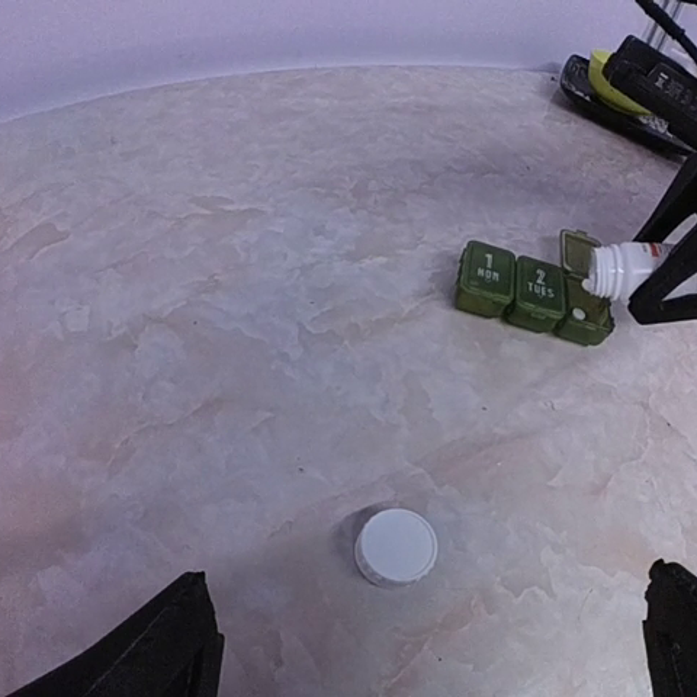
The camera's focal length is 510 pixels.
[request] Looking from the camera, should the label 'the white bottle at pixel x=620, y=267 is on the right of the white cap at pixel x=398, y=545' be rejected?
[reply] no
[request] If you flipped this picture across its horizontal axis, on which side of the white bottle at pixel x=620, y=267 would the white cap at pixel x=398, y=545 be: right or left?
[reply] left
